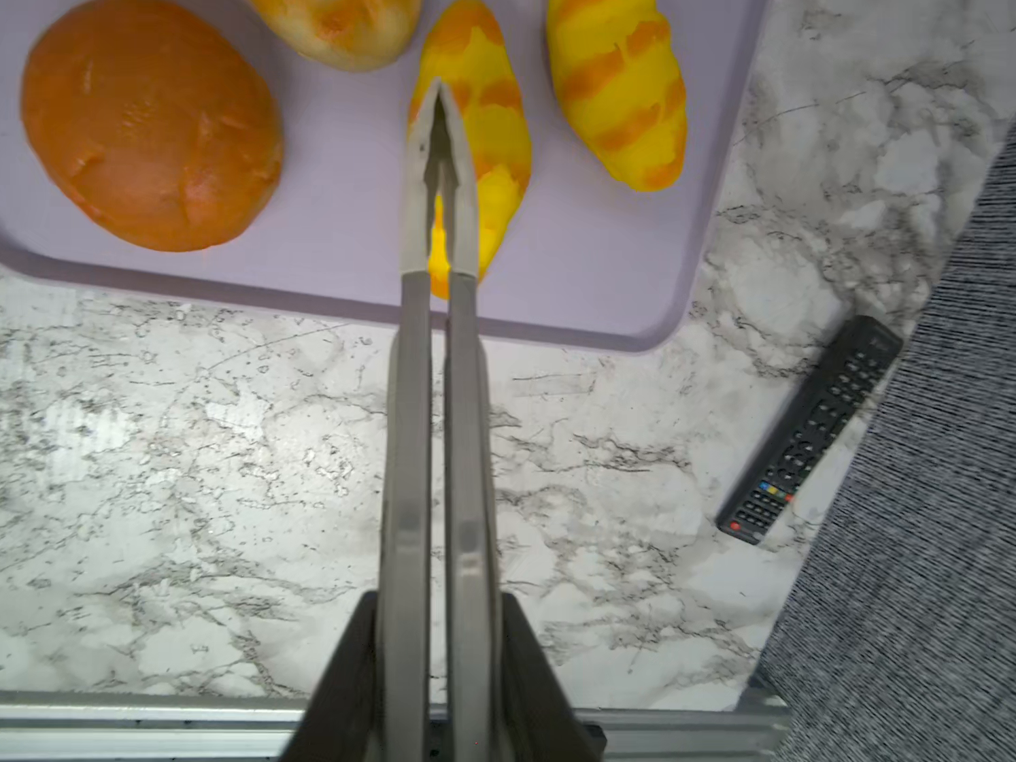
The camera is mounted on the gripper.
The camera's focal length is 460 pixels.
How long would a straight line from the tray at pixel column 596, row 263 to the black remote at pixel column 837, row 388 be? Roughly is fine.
20 cm
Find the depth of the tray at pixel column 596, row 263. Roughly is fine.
28 cm
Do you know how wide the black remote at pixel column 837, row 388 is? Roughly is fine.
4 cm
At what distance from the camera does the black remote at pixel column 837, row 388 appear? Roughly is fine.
32 cm
